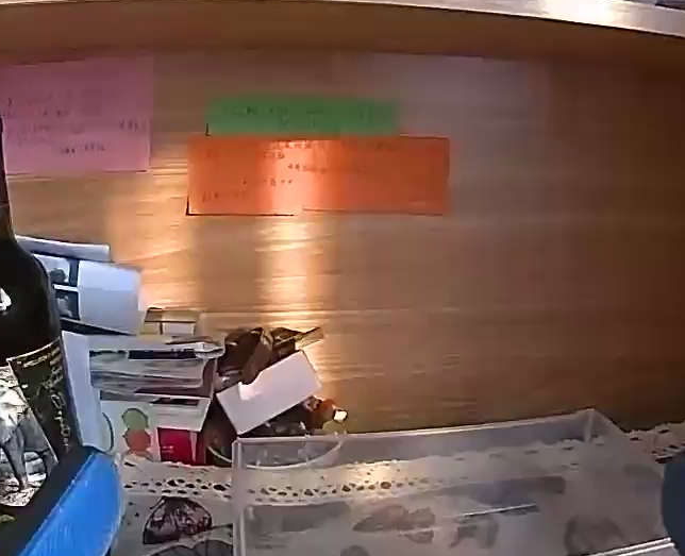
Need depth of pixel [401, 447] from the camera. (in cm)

~42.7 centimeters

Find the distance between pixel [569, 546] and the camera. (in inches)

~15.7 inches

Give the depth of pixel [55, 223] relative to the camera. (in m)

~0.486 meters

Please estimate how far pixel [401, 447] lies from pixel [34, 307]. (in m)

~0.248 meters

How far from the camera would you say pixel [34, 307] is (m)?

~0.326 meters

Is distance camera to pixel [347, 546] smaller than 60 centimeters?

yes

